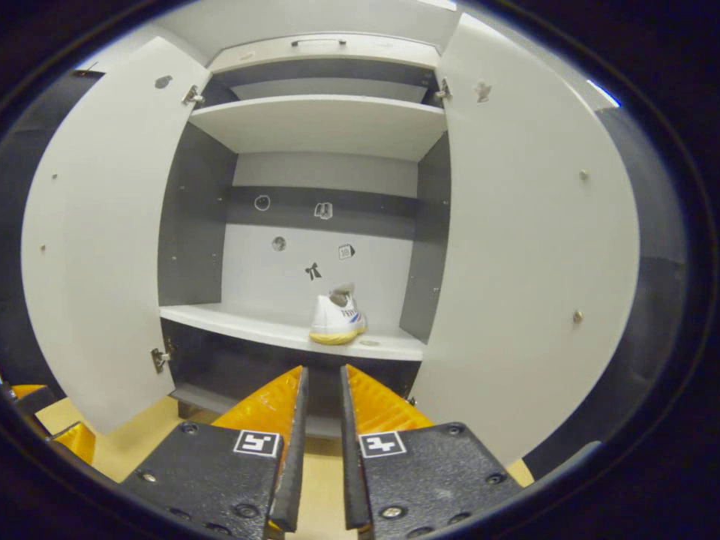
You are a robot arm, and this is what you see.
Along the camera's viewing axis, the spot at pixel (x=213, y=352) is fifty-two centimetres out.
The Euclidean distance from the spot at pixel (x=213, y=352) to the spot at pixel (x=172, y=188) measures forty-eight centimetres.
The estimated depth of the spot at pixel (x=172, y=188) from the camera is thirty-one centimetres.
